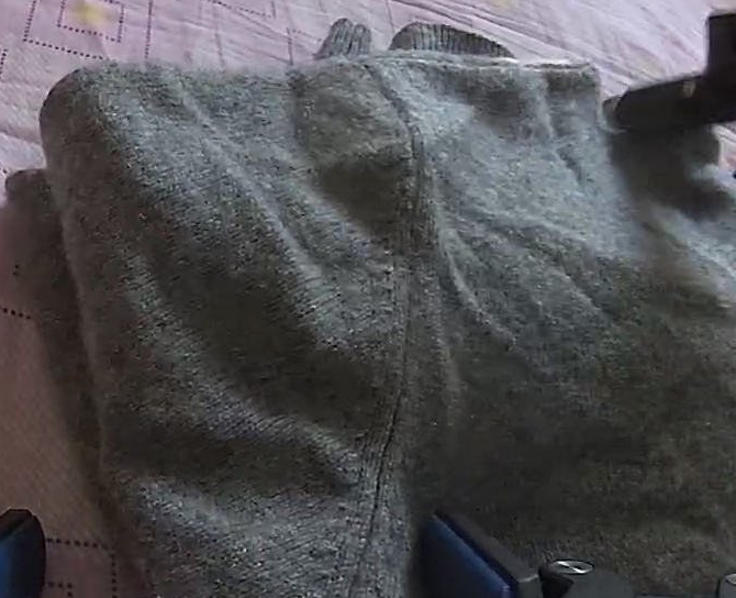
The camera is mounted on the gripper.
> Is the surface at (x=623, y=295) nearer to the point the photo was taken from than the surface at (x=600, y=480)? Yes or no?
No.
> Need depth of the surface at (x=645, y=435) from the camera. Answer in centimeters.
17.1 cm.
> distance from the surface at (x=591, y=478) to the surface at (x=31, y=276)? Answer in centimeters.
12.9 cm.
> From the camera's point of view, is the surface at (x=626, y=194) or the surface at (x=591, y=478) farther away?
The surface at (x=626, y=194).
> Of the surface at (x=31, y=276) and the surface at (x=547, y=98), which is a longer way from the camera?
The surface at (x=547, y=98).
